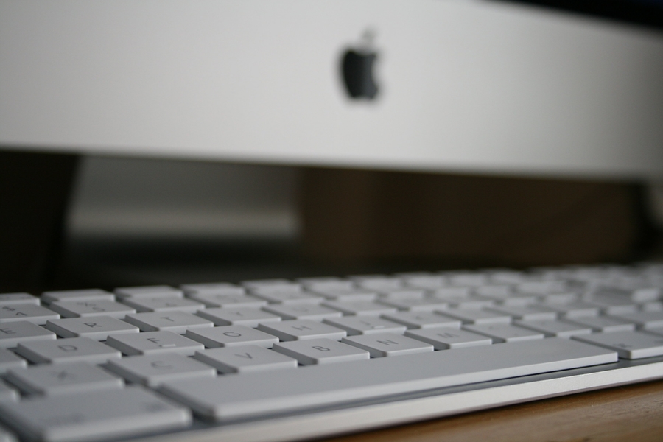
Operator: How much distance separates the camera from the keyboard key located at (379, 376) in centimeters? Reply in plain English.
Robot: 21.9 centimeters or so.
Operator: The apple logo — depth in centimeters? Reply in plain English.
Robot: Roughly 39.9 centimeters from the viewpoint.
Operator: Is pixel (593, 139) more than 20 centimeters from where the picture was taken?
Robot: yes
Operator: Pixel (135, 116) — depth in centimeters? Reply in plain English.
Robot: Roughly 36.2 centimeters from the viewpoint.
Operator: Is pixel (658, 85) less than 30 centimeters from the camera?
Robot: no
Operator: How much distance separates the camera from pixel (652, 165) in centimeters? Reply in plain English.
Robot: About 52.9 centimeters from the camera.
